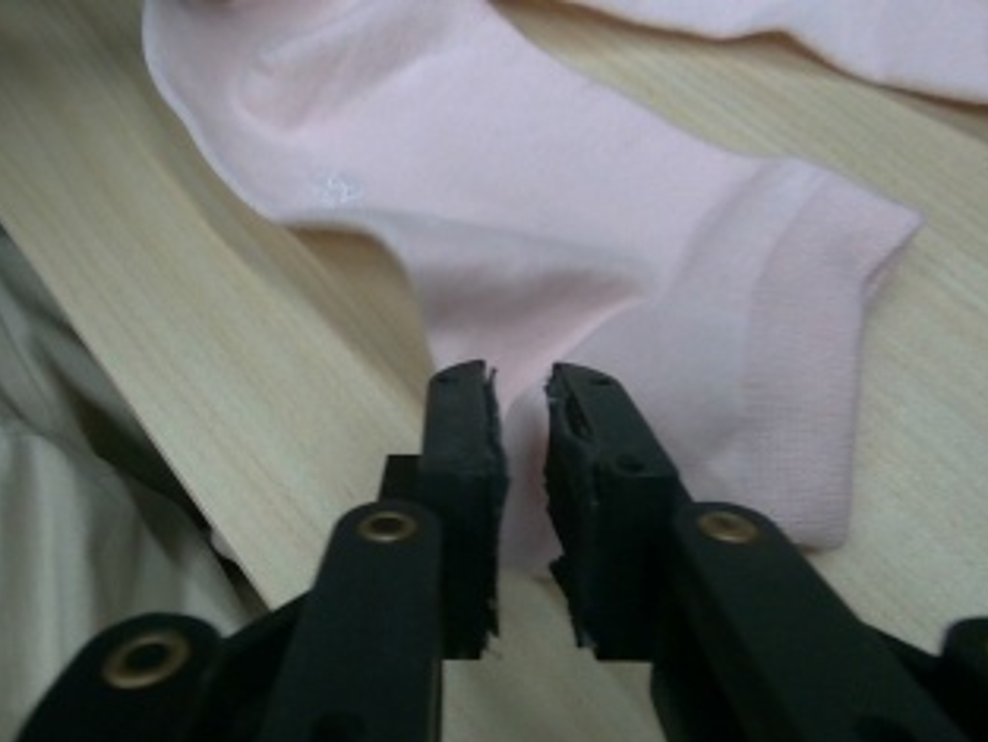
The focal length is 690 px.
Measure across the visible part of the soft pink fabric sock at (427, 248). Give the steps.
True size ≈ 14.7 cm
Edge pixels: (192, 133), (849, 456)
Size in pixels = √((849 - 192)² + (456 - 133)²) = 732 px
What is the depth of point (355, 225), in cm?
13.1
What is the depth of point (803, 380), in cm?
11.6
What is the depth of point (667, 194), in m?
0.139
